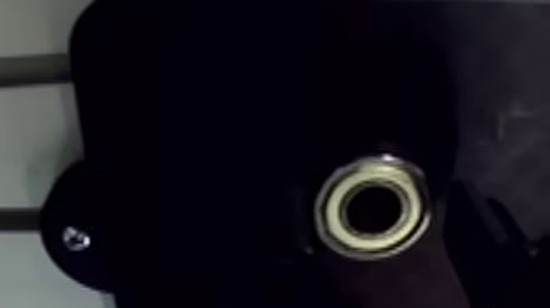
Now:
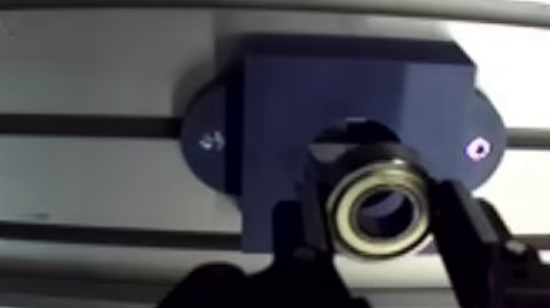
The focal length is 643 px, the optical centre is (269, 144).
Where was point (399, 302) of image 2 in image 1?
out of view
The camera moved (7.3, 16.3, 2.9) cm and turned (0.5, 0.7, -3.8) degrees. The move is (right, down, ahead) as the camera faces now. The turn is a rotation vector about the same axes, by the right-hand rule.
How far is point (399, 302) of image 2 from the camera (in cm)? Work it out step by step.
In image 1: out of view, so can't triangulate
Estimated depth ~ 26.9 cm
